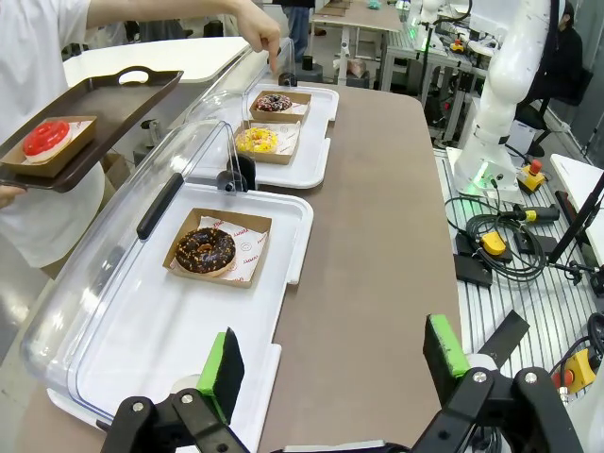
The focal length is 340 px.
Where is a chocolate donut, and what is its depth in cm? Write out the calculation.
Position in the image: (206, 249)
Edge pixels: (178, 244), (233, 256)
Span in pixels = sqrt((233 - 178)**2 + (256 - 244)**2) = 56 px
Actual span ~ 8.8 cm
Distance from the camera = focal length * actual span / span in pixels = 340 * 8.8 / 56 = 53.4 cm
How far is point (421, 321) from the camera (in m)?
0.472
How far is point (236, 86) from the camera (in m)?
0.594
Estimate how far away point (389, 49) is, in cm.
203.4
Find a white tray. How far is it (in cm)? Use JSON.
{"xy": [171, 329], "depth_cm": 44.1}
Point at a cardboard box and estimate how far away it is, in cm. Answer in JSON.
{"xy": [259, 224], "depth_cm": 56.3}
